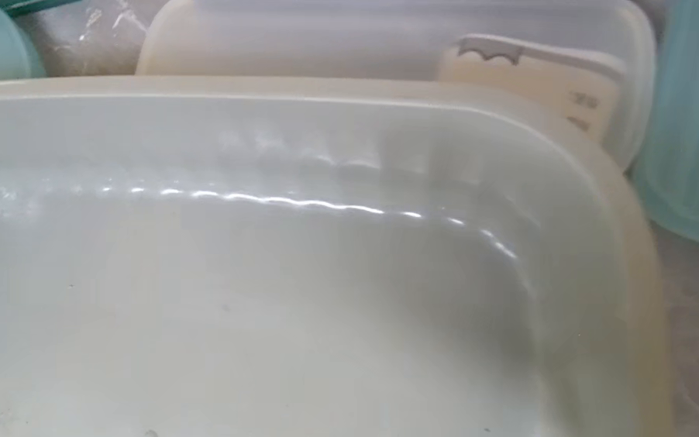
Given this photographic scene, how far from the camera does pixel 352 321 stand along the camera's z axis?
22.0 centimetres

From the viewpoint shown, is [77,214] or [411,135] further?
[77,214]

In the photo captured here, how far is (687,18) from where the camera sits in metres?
0.239

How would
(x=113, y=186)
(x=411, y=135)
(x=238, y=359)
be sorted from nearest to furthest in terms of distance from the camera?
(x=411, y=135), (x=238, y=359), (x=113, y=186)

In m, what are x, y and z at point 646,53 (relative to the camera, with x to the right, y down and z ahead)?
(0.113, -0.057, 0.237)

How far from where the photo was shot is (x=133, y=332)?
234mm

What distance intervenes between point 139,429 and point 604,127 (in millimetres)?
228

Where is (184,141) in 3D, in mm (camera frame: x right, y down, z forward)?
(-70, -29, 217)

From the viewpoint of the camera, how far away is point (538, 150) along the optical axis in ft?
0.580

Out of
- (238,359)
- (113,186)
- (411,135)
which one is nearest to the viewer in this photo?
(411,135)

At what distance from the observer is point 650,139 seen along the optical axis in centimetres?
22.8

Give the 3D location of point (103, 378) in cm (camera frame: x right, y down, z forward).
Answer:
(-11.8, 7.2, 22.9)

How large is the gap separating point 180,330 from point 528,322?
0.148m

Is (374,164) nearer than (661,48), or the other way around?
(374,164)

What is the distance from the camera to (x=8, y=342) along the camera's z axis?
241 millimetres

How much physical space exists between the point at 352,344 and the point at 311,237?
0.156 ft

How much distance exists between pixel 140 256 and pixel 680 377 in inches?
8.96

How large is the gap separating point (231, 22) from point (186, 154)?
72 millimetres

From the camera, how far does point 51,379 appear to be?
0.233 m

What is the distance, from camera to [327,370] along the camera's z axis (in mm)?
216

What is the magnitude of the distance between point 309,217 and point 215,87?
7.1cm

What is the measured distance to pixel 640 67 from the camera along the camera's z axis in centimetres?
23.6

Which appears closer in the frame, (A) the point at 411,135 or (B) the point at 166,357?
(A) the point at 411,135
